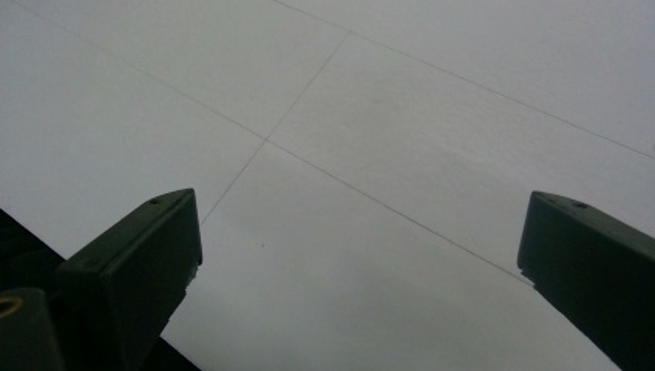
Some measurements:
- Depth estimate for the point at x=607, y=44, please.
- About 20.3 centimetres.
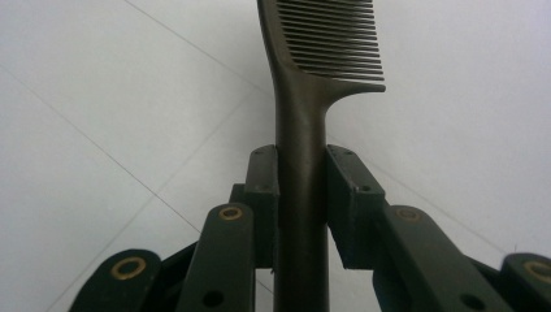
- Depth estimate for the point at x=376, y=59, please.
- About 10.2 centimetres.
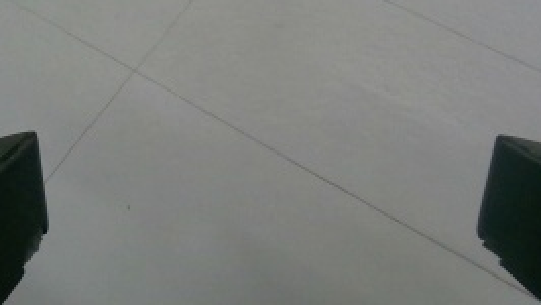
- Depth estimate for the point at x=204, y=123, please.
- About 18.1 centimetres.
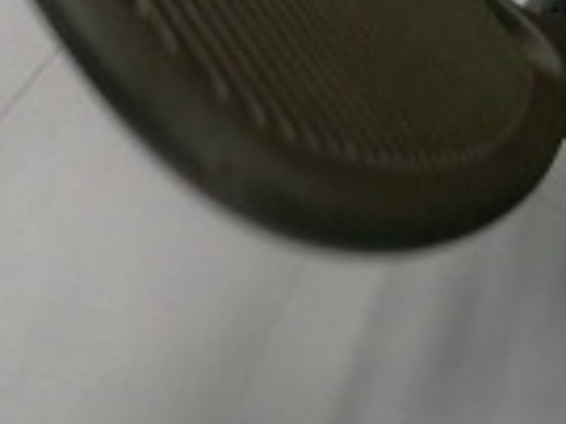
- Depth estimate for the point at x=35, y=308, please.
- About 21.8 centimetres.
